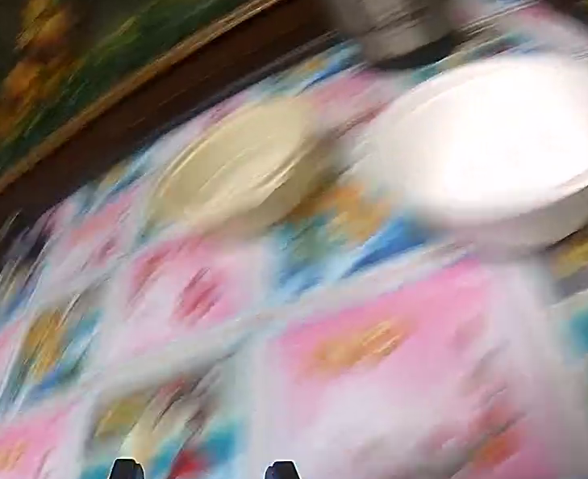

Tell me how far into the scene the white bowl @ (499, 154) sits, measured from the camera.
0.300 metres
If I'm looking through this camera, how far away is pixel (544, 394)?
0.182 metres
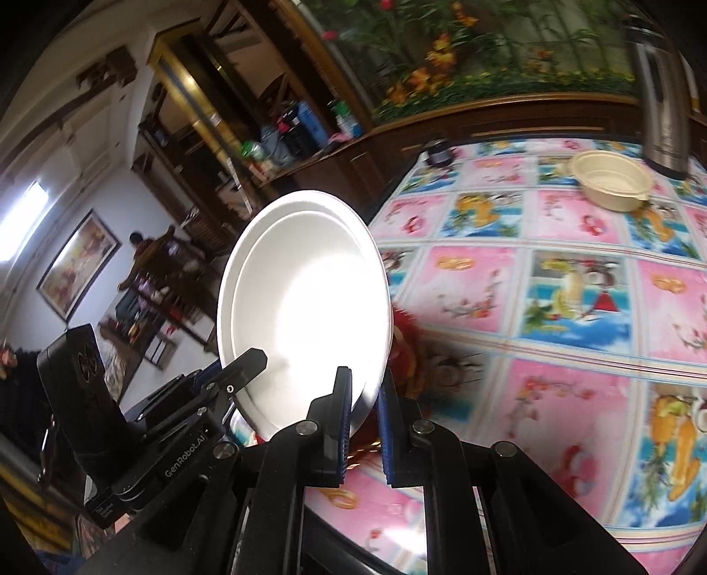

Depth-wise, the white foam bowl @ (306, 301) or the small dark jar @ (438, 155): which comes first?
The white foam bowl
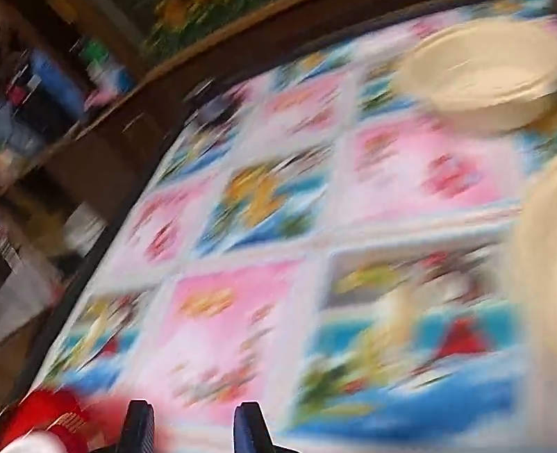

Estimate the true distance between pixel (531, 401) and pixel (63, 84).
1.781 metres
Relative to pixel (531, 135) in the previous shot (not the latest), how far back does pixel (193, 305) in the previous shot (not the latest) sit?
0.672 metres
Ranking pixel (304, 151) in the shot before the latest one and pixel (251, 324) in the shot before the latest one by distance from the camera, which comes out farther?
Pixel (304, 151) in the shot before the latest one
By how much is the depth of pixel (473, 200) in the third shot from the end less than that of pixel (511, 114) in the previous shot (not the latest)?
0.570 metres
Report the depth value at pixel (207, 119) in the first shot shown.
0.602 metres
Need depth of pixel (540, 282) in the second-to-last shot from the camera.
0.254 metres
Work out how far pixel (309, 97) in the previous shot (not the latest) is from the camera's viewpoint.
1.244 metres
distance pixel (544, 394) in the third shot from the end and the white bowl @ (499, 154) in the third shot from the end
0.167 metres
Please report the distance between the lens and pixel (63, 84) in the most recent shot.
1.508 metres
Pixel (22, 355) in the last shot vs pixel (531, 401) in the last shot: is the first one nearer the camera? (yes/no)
No
